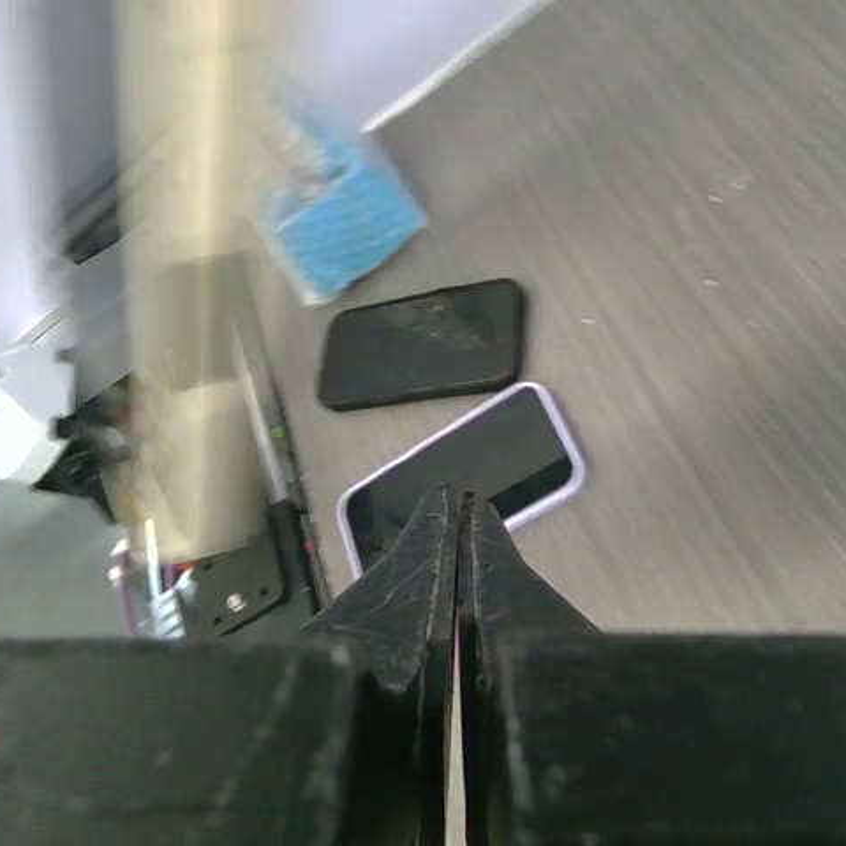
- Sideways adjustment for the phone case at pixel <570, 489>? (in inches)
- right by 2.2 in
- How much does the wrist need to advance for the fingertips to be even with the phone case at pixel <570, 489>? (in inches)
- 6.1 in
